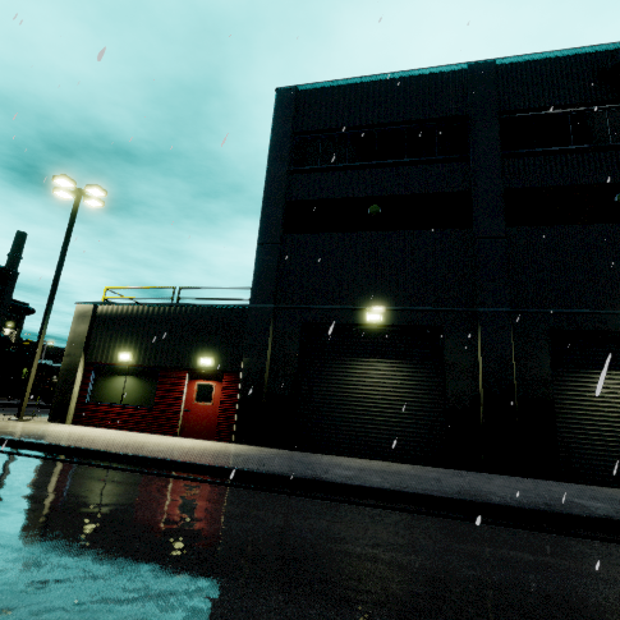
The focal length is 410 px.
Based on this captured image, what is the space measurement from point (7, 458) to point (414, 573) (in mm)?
9058

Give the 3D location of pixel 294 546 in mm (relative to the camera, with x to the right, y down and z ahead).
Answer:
(-191, 2803, 5035)

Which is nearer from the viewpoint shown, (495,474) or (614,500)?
(614,500)

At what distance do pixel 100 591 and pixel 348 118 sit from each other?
17.1 metres

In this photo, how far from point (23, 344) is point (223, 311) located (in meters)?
65.9

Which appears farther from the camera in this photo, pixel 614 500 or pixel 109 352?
pixel 109 352

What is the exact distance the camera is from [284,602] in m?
3.57

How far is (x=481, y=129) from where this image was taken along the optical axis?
14966 mm

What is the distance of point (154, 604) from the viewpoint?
3329 mm

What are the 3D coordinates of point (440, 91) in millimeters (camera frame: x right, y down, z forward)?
(5184, -8753, 15993)

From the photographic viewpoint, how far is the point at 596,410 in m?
12.5

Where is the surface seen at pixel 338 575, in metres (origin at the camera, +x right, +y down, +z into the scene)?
(0.28, 2.66, 4.27)

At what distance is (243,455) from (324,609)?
26.3ft

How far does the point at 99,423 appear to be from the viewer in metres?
15.9

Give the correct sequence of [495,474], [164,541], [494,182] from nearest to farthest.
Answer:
[164,541]
[495,474]
[494,182]

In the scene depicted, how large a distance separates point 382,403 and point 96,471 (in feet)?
28.6

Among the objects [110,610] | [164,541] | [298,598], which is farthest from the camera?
[164,541]

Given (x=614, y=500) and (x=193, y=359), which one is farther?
(x=193, y=359)

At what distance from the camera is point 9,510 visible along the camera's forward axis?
17.6 feet

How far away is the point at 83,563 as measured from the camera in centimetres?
396

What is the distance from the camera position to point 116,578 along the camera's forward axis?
371 centimetres

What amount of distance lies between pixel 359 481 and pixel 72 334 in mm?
14037

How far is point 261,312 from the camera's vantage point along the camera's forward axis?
49.9 feet
